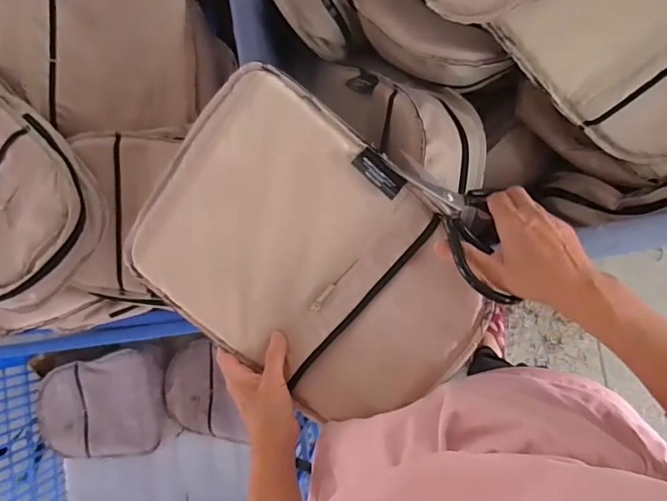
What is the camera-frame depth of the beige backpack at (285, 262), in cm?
49.4
